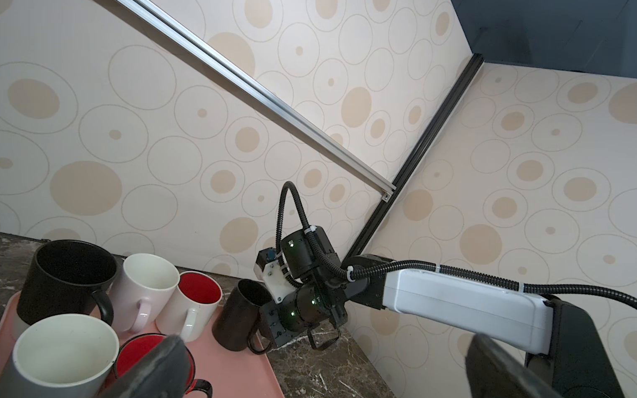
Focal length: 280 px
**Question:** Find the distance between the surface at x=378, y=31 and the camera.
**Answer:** 70.3 cm

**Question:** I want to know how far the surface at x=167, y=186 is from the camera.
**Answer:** 61.4 cm

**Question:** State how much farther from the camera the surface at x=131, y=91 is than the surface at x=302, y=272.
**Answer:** 10.3 cm

